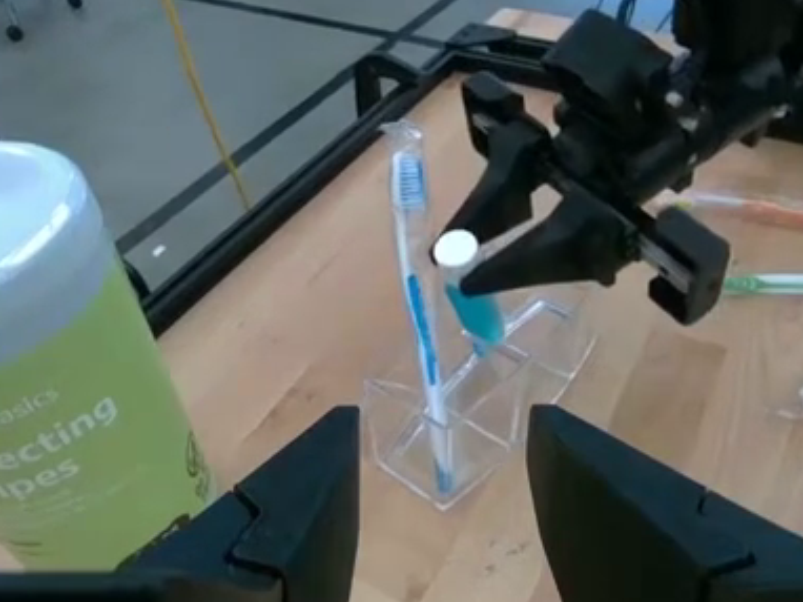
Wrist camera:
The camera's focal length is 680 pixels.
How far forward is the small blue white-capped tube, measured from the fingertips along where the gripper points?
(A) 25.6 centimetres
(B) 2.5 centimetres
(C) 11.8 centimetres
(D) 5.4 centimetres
A
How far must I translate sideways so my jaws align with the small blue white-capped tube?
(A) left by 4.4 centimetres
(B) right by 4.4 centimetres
B
